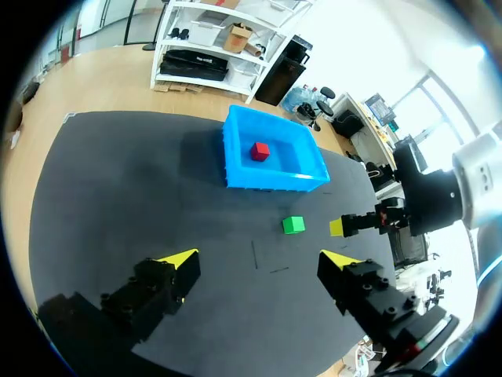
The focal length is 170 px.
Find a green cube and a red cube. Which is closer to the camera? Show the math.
Green cube: at (294, 225), depth ≈ 30.3 cm
Red cube: at (259, 150), depth ≈ 33.9 cm
Compare the depths: 30.3 < 33.9
Closer to the camera: green cube
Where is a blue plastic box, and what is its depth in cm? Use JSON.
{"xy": [234, 161], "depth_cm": 25.8}
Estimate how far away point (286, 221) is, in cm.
32.0
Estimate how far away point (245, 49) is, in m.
1.209
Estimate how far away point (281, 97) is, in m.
1.850
